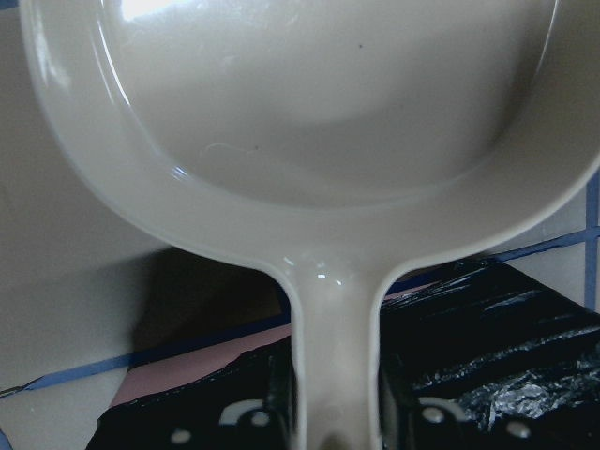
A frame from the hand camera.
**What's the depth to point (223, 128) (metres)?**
0.203 m.

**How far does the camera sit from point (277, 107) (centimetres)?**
20.2 cm.

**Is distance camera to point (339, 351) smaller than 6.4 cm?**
No.

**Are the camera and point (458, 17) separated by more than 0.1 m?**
Yes.

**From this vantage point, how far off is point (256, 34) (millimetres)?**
196 mm.

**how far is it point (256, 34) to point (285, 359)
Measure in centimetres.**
14.1 cm.

